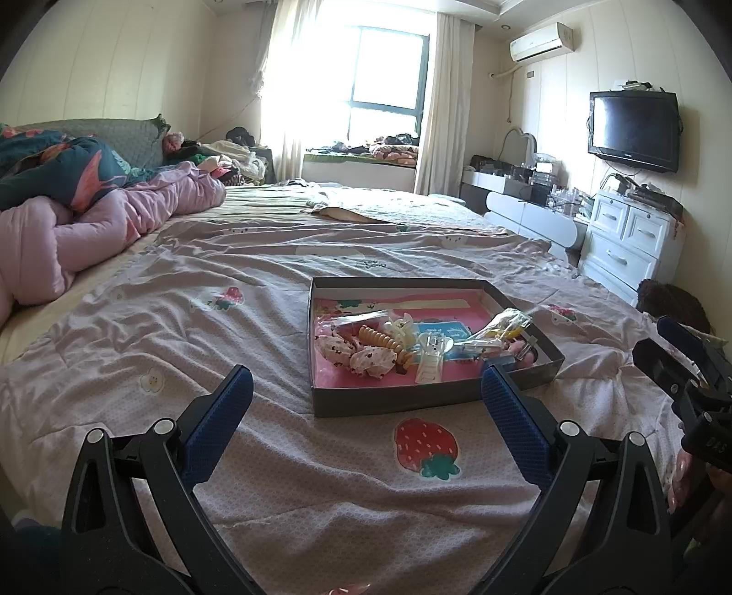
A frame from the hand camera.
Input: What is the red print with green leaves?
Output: A strawberry
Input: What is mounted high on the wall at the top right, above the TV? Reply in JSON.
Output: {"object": "air conditioner"}
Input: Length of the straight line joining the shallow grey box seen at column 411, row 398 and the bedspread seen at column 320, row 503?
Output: around 126 mm
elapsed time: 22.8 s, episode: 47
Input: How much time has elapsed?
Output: The elapsed time is 22.8 s.
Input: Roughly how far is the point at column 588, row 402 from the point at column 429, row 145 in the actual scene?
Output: around 2848 mm
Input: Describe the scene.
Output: A bright, lived-in bedroom is seen from a bed covered with a wrinkled, pale patterned sheet, with black gripper fingers in the foreground. A shallow open box of small items sits on the bed, and rumpled bedding is piled on the left. A window with pale curtains is at the back, and white furniture stands along the right wall.
